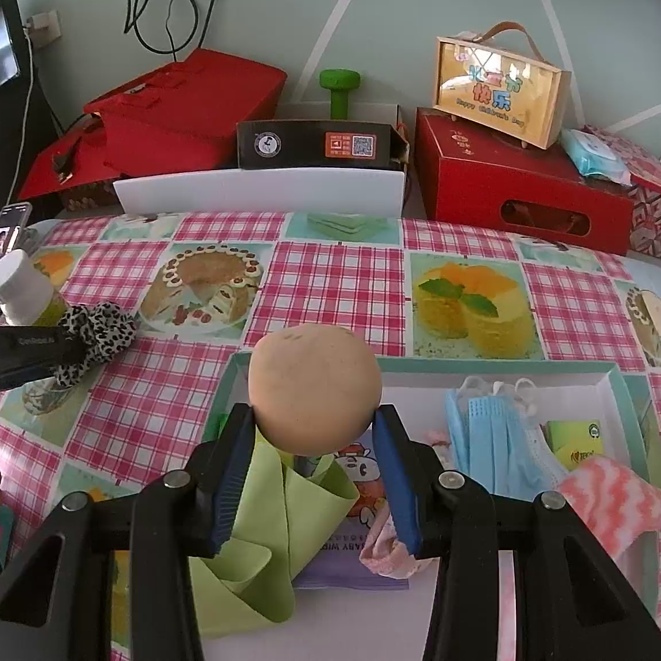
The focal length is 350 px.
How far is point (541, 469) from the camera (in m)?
0.15
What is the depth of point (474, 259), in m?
0.31
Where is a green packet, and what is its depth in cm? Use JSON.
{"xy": [576, 441], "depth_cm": 16.4}
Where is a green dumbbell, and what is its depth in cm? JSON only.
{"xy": [341, 91], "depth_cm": 51.2}
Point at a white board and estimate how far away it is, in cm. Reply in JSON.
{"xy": [261, 191], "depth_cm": 40.2}
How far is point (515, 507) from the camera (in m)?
0.07
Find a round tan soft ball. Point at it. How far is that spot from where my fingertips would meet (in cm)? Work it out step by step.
Where the fingertips would meet: pixel (312, 417), depth ~ 12.9 cm
Round tan soft ball: pixel (315, 389), depth ~ 11.3 cm
Forward = object depth - fingertip depth = 11.3 - 12.9 = -1.6 cm
Right of the fingertips ~ 0.1 cm
Down from the fingertips ~ -1.4 cm
Straight-line distance = sqrt(forward**2 + right**2 + down**2) = sqrt((-1.6)**2 + 0.1**2 + (-1.4)**2) = 2.1 cm
